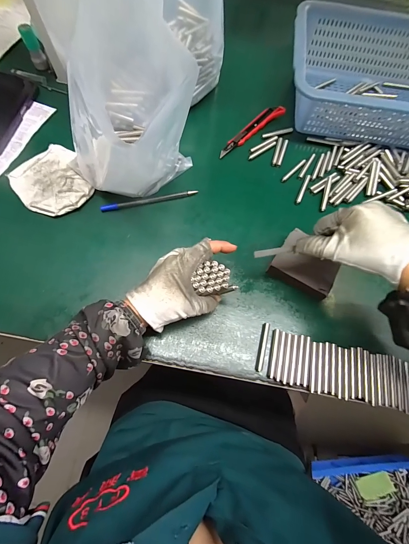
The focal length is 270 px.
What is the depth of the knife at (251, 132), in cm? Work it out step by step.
Edges: (219, 156), (284, 107)
Actual size parallel to the image plane ≈ 13.7 cm
Apparent size = √((284 − 219)² + (156 − 107)²) = 81 px
Distance = focal length × actual size ÷ apparent size = 270 × 13.7 ÷ 81 = 45.7 cm
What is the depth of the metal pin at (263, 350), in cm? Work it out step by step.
Edges: (266, 322), (258, 372)
Actual size parallel to the image plane ≈ 6.2 cm
Apparent size = √((266 − 258)² + (372 − 322)²) = 51 px
Distance = focal length × actual size ÷ apparent size = 270 × 6.2 ÷ 51 = 32.8 cm
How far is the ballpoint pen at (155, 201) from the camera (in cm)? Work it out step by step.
Edges: (100, 209), (198, 192)
Actual size parallel to the image plane ≈ 14.6 cm
Apparent size = √((198 − 100)² + (209 − 192)²) = 99 px
Distance = focal length × actual size ÷ apparent size = 270 × 14.6 ÷ 99 = 39.8 cm
